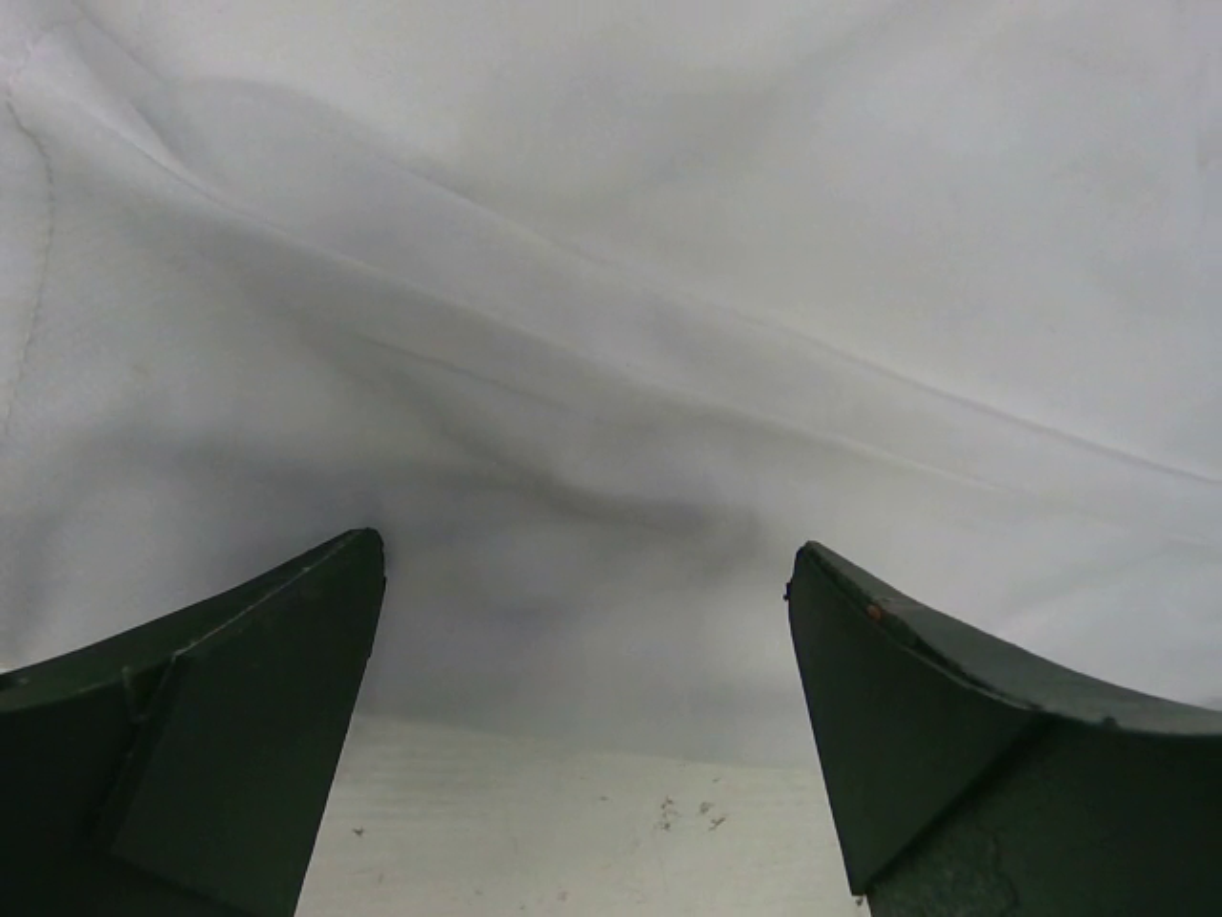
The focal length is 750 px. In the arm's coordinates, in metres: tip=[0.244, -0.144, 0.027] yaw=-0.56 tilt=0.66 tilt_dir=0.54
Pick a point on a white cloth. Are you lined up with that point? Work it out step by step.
White cloth: pixel (604, 300)
Spot straight below the gripper: (561, 525)
Gap right in the picture ≈ 0.009 m
Gap up in the picture ≈ 0.048 m
Picture right, in the arm's axes = (cos(yaw), sin(yaw)) = (cos(-0.56), sin(-0.56)) = (0.847, -0.531)
Picture up, in the arm's axes = (-sin(yaw), cos(yaw)) = (0.531, 0.847)
Move = gap right × picture right + gap up × picture up = 0.009 × (0.847, -0.531) + 0.048 × (0.531, 0.847) = (0.033, 0.036) m
Goal = tip + move = (0.244, -0.144) + (0.033, 0.036) = (0.277, -0.108) m
Distance to move = √(0.033² + 0.036²) = 0.049 m
Lined up (within 0.02 m)? 0.049 ≥ 0.02, so no
